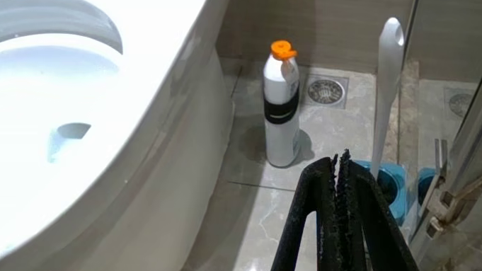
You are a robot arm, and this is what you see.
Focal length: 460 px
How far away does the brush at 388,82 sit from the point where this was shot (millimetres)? 510 millimetres.
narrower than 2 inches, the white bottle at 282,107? Nope.
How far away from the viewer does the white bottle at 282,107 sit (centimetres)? 79.2 centimetres.
